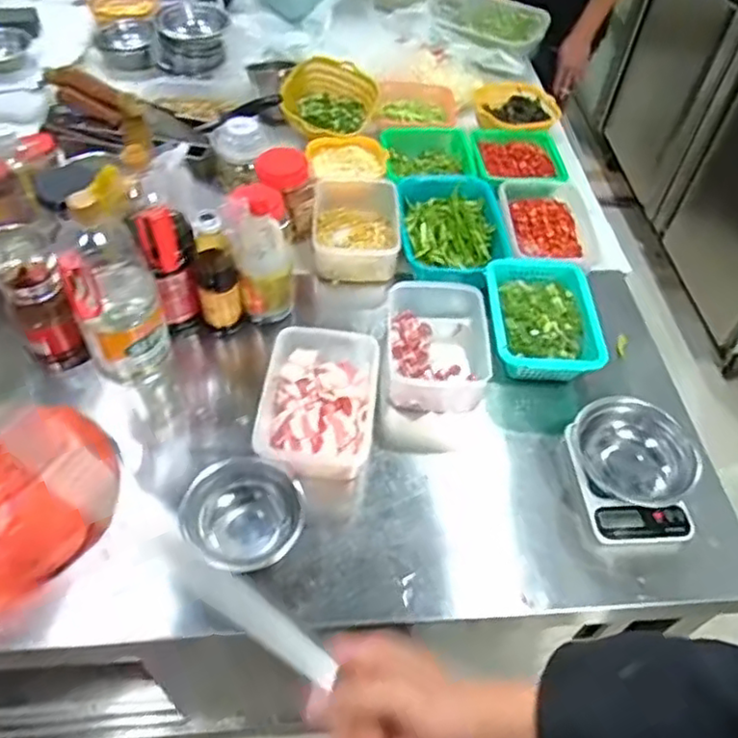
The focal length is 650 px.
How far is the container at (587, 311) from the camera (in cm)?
101.5
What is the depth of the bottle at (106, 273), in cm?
86.1
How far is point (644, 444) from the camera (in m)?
0.821
